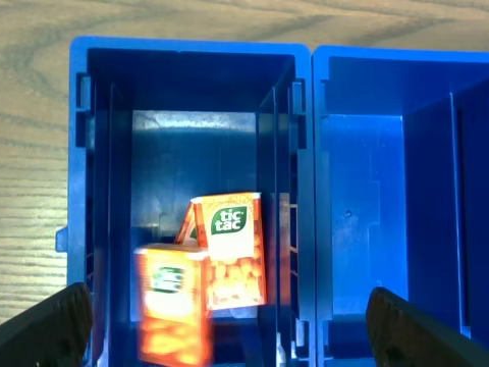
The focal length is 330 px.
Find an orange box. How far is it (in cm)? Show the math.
Location: (173, 265)
Edge pixels: (142, 305), (206, 304)
Size in pixels = sqrt((206 - 142)^2 + (305 - 304)^2) = 64 px
Real size ≈ 3.3 cm
Depth = focal length * real size / size in pixels = 330 * 3.3 / 64 = 17.0 cm
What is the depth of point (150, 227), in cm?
20.5
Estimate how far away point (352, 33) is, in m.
0.226
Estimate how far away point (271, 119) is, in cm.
17.6
